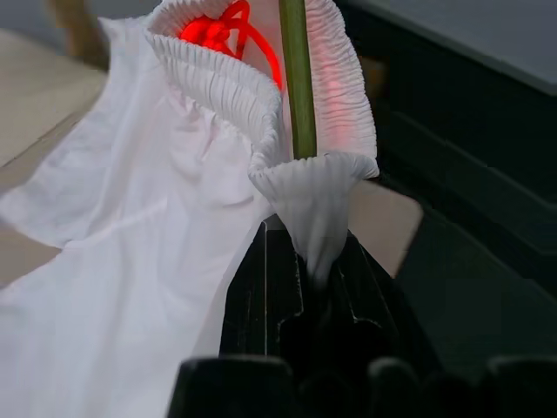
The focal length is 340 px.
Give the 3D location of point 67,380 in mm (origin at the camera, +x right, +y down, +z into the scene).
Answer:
(-142, 119, 234)

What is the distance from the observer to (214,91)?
12.3 cm

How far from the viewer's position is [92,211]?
0.29m

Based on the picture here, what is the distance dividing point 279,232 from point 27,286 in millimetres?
289

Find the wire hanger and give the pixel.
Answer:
[298, 78]

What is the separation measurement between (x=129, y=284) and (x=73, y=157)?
0.16 metres

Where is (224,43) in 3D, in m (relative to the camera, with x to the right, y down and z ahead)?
(-0.018, -0.059, 0.124)

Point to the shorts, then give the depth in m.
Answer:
(131,245), 0.265 m

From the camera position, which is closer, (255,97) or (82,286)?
(255,97)

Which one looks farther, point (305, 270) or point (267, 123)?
point (267, 123)

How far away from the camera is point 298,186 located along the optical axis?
2.61 inches

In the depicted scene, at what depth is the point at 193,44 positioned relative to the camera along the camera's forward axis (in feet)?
0.39

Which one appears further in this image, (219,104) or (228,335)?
(219,104)

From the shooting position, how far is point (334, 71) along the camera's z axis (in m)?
0.11

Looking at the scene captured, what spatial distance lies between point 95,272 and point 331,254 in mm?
253

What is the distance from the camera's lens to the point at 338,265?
0.217ft

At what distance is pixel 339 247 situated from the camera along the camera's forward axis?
0.07 m

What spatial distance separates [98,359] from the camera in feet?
0.78

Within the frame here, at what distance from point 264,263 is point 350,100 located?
67 mm
